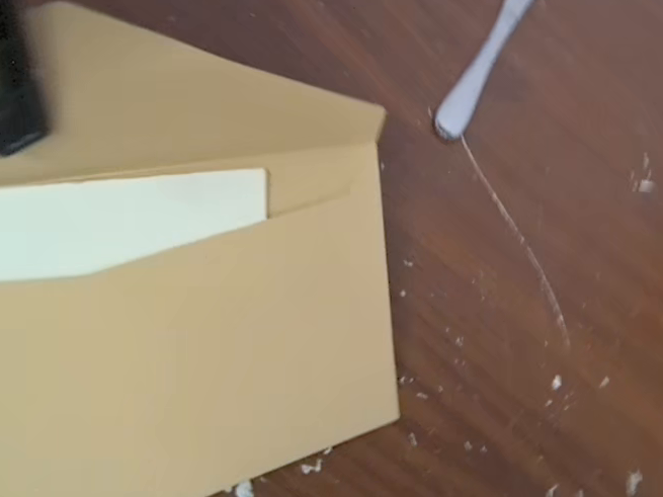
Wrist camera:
<question>Tell me: pixel (x=270, y=456) or pixel (x=550, y=213), which is nearer the camera?</question>
<answer>Pixel (x=270, y=456)</answer>
<question>Would pixel (x=387, y=6) be farther from the viewpoint than pixel (x=243, y=479)? Return a boolean.</question>
<answer>True</answer>
<question>how about pixel (x=566, y=109), is it farther than 30 in from the camera
Return a boolean.</question>
<answer>False</answer>
<question>Need the farther of pixel (x=502, y=244) and pixel (x=59, y=494) from the camera.</question>
<answer>Pixel (x=502, y=244)</answer>
<question>Tell me the distance between pixel (x=550, y=213) and pixel (x=243, y=479). Report lengths in inches.</question>
<answer>8 in</answer>
